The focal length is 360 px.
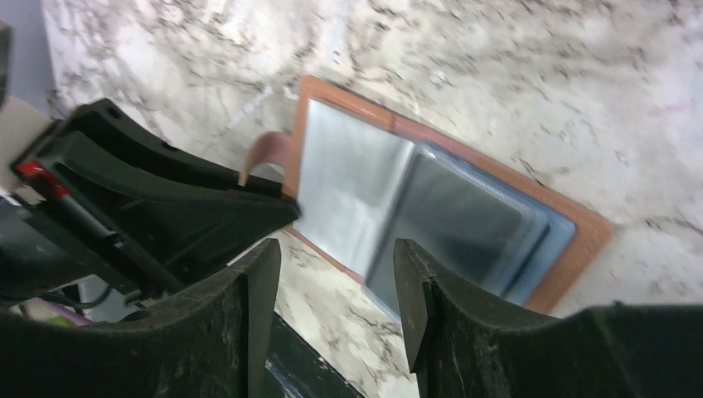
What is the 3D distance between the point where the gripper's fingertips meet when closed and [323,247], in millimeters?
84

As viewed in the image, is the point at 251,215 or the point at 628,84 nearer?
the point at 628,84

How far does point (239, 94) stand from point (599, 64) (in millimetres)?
213

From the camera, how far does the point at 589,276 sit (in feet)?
0.465

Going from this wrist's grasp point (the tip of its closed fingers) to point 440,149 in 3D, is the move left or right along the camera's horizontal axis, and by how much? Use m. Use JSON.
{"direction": "right", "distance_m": 0.046}

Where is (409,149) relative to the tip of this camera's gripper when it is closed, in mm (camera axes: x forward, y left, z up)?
(20, -33, 43)

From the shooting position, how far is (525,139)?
0.473 feet

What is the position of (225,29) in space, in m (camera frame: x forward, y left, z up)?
(0.245, 0.089, 0.118)

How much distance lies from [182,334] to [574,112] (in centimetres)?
14.2

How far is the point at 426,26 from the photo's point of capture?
15.7cm

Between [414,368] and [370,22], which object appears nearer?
[414,368]

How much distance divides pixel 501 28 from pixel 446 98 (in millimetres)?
34

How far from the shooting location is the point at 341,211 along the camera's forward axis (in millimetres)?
209

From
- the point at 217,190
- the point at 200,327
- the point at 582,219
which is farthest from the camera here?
the point at 217,190

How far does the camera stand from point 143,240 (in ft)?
0.621

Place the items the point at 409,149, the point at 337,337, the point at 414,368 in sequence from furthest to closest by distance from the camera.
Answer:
the point at 337,337, the point at 409,149, the point at 414,368

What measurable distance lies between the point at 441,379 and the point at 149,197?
0.159 metres

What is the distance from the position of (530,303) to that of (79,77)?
0.557 meters

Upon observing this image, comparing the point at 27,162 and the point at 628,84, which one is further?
the point at 27,162

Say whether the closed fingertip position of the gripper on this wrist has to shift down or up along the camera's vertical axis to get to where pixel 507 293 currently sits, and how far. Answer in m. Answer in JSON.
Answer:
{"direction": "down", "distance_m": 0.021}

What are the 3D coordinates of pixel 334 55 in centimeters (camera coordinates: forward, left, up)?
(19.3, 1.1, 7.8)

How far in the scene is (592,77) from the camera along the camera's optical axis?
125 millimetres

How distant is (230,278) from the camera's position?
0.323 ft

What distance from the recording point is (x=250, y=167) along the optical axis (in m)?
0.241

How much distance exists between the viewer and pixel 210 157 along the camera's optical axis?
0.300m

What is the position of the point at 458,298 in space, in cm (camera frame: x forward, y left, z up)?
(8.3, -2.4, -2.3)

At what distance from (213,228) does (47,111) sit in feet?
1.889
